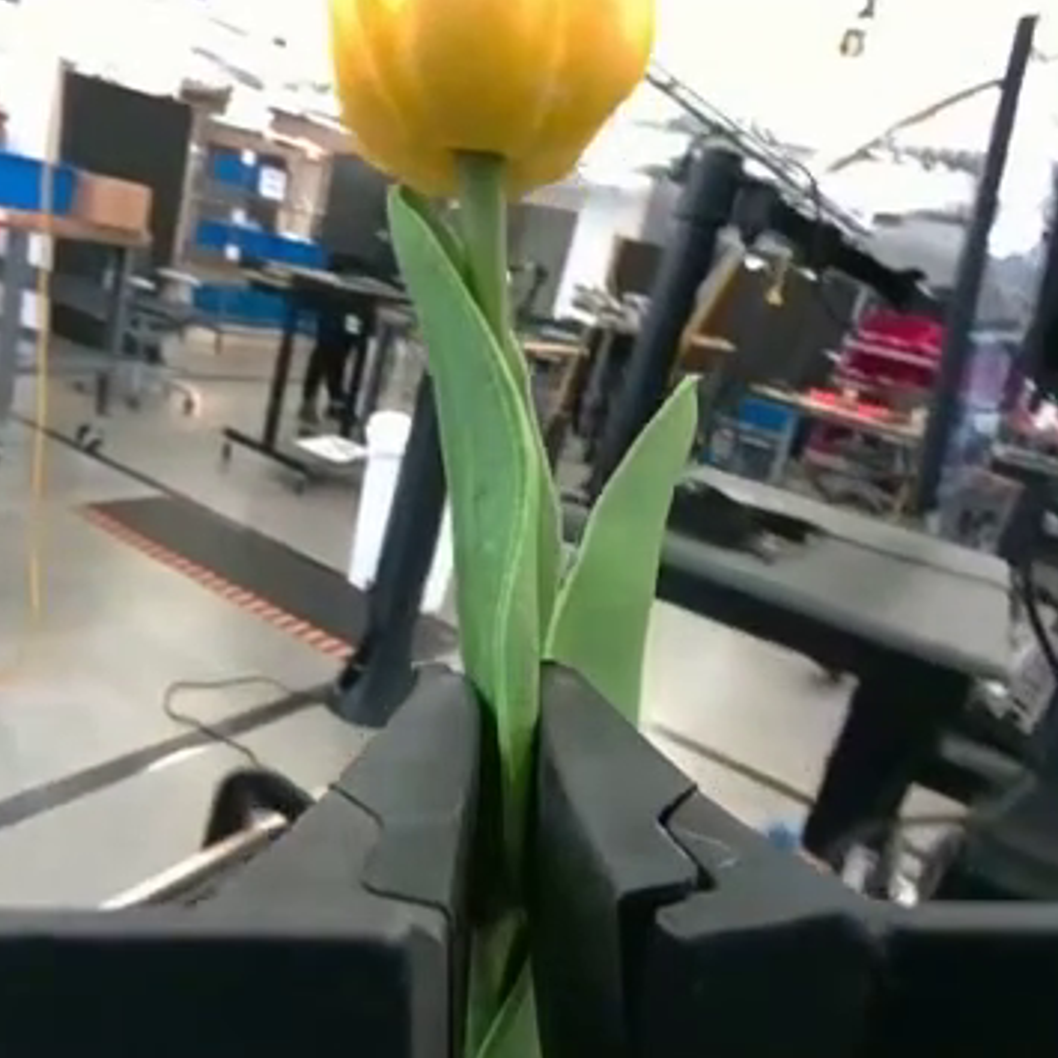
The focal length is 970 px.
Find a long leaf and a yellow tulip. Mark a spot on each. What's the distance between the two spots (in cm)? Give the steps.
Long leaf: at (603, 609), depth: about 11.1 cm
Yellow tulip: at (478, 73), depth: about 9.4 cm
Gap across the image: about 5.6 cm
Depth gap = 11.1 - 9.4 = 1.7 cm
Total distance = sqrt(gap across the image^2 + depth gap^2) = sqrt(5.6^2 + 1.7^2) = 5.9 cm
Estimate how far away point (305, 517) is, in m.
4.148
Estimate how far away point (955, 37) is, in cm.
396.8
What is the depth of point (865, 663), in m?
0.910
